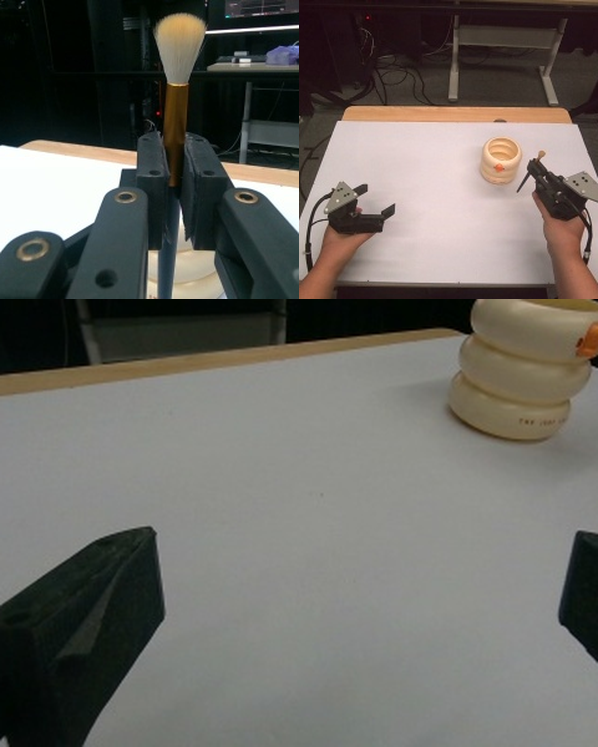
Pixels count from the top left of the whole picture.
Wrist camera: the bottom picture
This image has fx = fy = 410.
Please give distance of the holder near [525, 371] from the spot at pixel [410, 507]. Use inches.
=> 5.7 inches
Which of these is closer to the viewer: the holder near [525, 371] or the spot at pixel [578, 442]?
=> the holder near [525, 371]
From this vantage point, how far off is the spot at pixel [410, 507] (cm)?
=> 25.2 centimetres
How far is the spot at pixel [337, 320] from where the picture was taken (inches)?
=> 69.2 inches
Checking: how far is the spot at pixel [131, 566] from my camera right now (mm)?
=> 77 millimetres
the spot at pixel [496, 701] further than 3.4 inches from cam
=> yes
